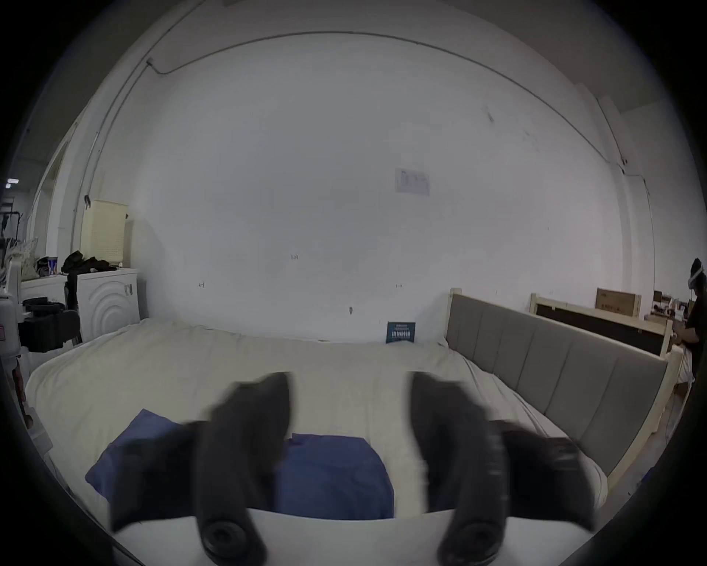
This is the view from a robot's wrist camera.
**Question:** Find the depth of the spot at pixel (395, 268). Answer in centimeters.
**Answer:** 120.1

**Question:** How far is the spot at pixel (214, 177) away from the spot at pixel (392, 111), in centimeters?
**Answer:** 128.0

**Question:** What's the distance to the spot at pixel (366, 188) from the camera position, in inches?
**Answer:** 45.3

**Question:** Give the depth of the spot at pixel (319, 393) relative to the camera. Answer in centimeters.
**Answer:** 63.3

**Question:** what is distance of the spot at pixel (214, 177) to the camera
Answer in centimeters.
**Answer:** 107.9

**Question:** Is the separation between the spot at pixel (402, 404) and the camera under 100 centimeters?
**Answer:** Yes.

